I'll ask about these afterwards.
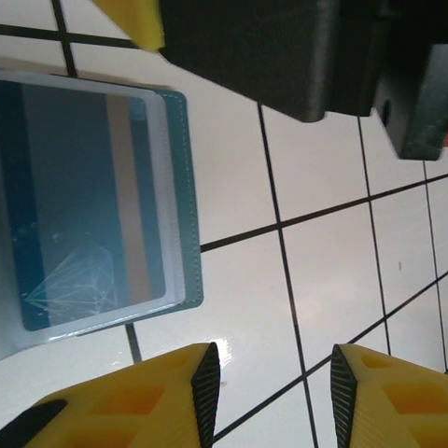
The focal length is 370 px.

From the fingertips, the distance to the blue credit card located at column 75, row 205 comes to ten centimetres.
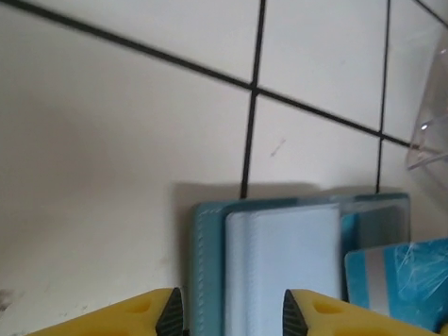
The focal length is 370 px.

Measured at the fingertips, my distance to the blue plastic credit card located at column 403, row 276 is eleven centimetres.
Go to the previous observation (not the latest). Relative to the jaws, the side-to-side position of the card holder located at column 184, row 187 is four centimetres left.
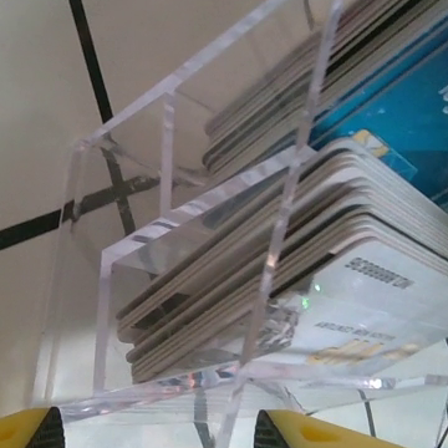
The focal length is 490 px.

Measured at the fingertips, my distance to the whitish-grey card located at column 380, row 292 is five centimetres.
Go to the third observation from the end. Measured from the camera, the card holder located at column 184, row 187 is seventeen centimetres away.
